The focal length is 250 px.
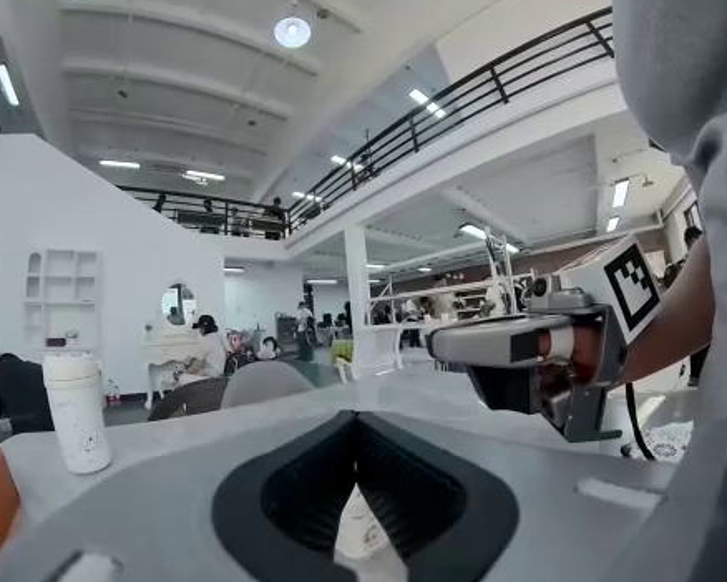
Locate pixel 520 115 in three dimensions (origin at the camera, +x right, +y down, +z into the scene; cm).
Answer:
(159.0, -175.1, 197.1)

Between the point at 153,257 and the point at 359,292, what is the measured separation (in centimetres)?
298.8

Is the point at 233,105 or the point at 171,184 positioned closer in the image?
the point at 233,105

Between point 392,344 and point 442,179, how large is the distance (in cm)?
199.5

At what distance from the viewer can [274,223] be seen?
226.97 inches

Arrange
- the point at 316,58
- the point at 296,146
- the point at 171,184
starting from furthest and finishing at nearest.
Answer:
the point at 171,184, the point at 296,146, the point at 316,58

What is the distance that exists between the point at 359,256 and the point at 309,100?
4200mm

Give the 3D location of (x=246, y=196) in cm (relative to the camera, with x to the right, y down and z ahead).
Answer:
(-410.3, -334.5, 796.4)

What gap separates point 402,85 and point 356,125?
167.0 cm

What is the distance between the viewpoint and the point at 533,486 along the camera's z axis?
220 mm

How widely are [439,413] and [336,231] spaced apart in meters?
4.124

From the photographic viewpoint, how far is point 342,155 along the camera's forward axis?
719.7 cm

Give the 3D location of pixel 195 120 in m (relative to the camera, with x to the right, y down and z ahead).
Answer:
(-4.259, -4.378, 4.839)

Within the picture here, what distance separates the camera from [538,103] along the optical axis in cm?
181.7

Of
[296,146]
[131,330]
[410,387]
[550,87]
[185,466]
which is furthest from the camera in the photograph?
[296,146]

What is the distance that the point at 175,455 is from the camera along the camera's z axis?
326mm

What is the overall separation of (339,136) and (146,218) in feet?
18.259

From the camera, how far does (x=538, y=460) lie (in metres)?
0.267

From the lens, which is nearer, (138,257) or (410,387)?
(410,387)

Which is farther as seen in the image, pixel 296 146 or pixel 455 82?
pixel 296 146

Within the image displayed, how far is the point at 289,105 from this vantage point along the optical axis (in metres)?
5.299

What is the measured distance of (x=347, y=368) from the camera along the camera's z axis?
2.240 metres

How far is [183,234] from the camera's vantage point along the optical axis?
119.00 inches
